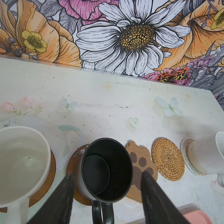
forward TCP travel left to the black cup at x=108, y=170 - 12.4 centimetres
